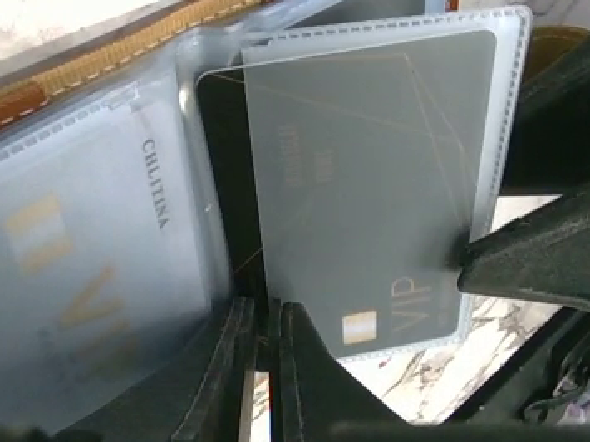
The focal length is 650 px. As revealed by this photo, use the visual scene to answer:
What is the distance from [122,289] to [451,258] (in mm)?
76

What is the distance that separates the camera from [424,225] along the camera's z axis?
0.142m

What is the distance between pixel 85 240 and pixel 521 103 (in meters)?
0.113

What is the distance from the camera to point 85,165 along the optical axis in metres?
0.096

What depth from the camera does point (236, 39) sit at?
0.366ft

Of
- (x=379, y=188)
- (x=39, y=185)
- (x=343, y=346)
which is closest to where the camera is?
(x=39, y=185)

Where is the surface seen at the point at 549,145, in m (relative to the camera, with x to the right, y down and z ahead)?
(0.067, -0.020, 0.171)

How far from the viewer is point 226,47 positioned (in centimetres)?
11.0

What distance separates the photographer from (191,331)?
127 mm

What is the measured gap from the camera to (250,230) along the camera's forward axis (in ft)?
0.427

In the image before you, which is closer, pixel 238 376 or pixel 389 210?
pixel 238 376

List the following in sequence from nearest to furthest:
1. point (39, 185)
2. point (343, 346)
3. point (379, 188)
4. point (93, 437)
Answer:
point (93, 437)
point (39, 185)
point (379, 188)
point (343, 346)

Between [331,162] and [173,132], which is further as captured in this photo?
[331,162]

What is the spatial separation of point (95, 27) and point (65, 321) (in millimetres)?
47

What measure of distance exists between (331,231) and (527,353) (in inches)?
10.76

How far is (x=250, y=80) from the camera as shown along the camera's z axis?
114 millimetres

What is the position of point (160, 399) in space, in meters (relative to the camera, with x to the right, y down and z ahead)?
(-0.018, 0.024, 0.087)

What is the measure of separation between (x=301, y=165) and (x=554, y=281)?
6.6 centimetres

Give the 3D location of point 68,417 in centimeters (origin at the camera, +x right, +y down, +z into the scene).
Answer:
(-4.0, 3.5, 11.5)

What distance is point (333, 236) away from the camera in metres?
0.137

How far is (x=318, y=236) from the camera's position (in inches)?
5.36

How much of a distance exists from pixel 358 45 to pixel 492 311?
19.6cm

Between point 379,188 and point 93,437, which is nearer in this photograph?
point 93,437
